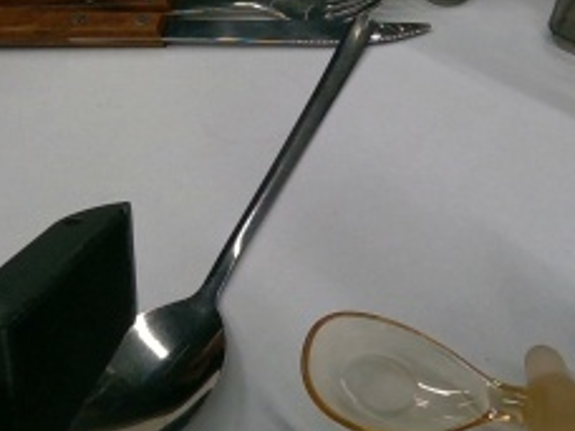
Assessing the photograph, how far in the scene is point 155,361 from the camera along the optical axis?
4.79 inches

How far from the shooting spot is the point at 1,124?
0.20 metres

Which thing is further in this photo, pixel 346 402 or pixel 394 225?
pixel 394 225

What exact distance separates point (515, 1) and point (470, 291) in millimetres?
144

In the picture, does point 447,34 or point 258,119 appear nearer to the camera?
point 258,119

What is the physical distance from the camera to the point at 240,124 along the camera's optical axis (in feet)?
0.63

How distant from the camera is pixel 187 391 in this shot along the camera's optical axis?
126 mm

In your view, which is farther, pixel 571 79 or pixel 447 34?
pixel 447 34

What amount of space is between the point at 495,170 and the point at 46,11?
19.2 cm

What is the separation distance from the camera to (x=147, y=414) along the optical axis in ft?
0.38

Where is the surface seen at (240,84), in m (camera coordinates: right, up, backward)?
(-0.018, 0.050, -0.206)

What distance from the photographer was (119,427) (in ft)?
0.35

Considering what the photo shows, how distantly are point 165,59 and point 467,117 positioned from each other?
0.395 ft

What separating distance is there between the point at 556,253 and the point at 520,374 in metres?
0.04

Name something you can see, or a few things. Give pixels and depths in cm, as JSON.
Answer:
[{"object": "amber plastic spoon", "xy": [424, 384], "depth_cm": 13.0}]

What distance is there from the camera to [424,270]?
0.15 metres

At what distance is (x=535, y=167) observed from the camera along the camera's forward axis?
6.62 inches

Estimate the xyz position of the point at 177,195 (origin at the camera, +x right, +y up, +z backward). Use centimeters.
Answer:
(-3.5, 0.7, -17.5)
